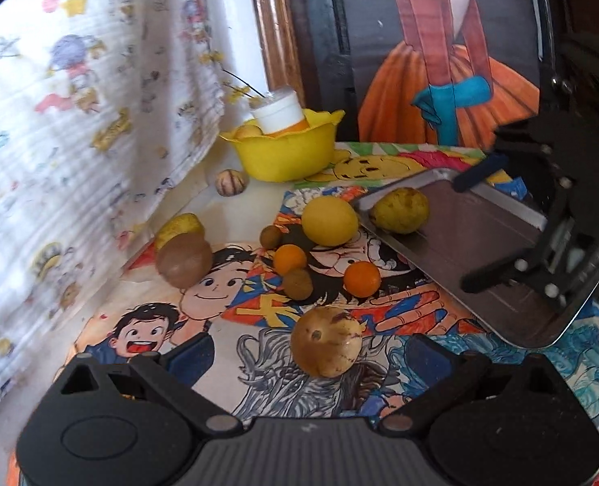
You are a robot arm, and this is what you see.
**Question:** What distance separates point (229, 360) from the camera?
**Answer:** 8.4 inches

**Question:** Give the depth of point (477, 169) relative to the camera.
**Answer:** 8.5 inches

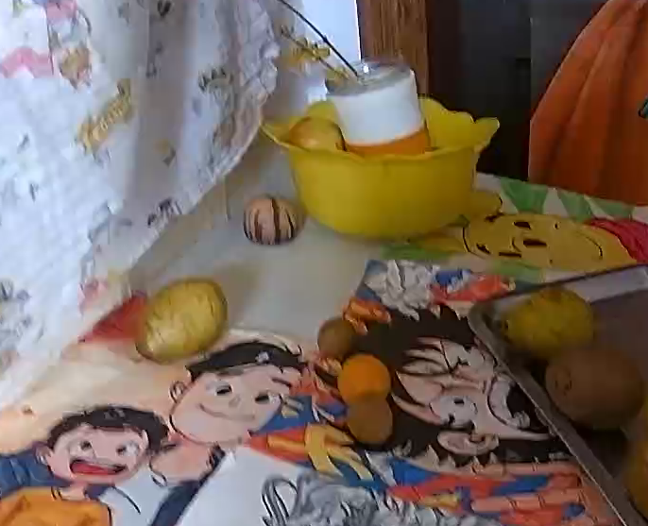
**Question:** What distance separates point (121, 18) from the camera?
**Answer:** 15.8 inches

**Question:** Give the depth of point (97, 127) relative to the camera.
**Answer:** 15.4 inches

